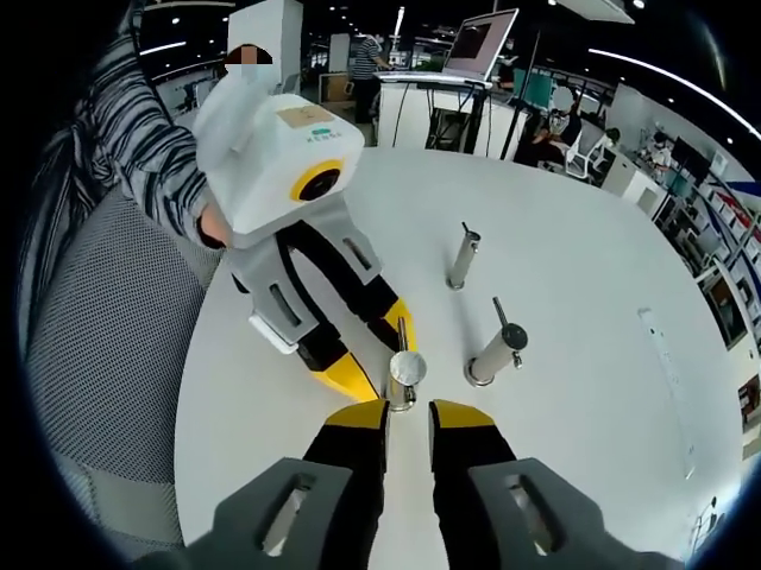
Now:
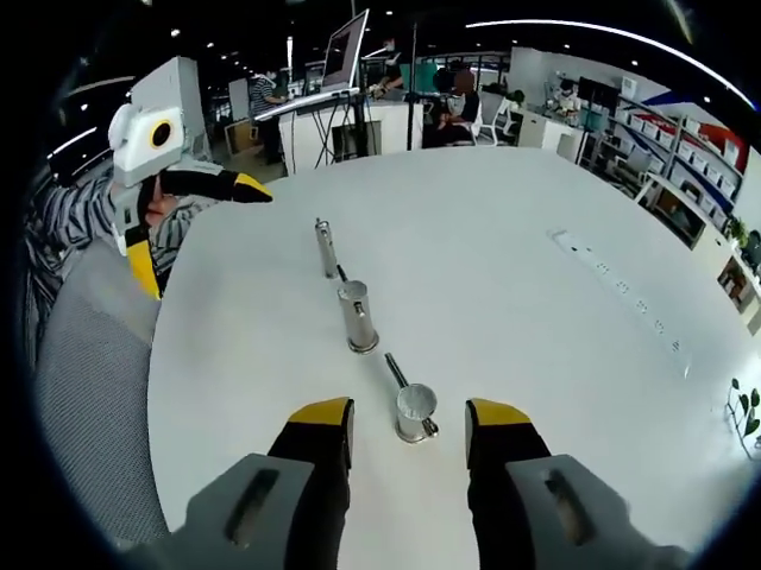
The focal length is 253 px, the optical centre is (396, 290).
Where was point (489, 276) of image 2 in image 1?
[590, 337]
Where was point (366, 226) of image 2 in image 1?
[489, 239]
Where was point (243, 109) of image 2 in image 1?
[340, 63]
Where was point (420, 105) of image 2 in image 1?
[523, 113]
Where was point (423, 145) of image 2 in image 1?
[516, 155]
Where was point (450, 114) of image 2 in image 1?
[548, 131]
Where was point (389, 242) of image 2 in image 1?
[511, 268]
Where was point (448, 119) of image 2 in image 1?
[546, 135]
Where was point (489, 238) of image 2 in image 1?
[594, 295]
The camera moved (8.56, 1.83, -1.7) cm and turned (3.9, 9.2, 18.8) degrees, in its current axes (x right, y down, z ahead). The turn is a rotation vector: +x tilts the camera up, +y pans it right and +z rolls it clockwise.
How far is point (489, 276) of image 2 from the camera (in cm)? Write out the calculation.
Same point in image 1: (590, 337)
Lens distortion: too large to triangulate
Depth: about 26.6 cm
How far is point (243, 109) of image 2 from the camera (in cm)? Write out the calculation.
Same point in image 1: (340, 63)
Lens distortion: too large to triangulate
Depth: about 301.4 cm
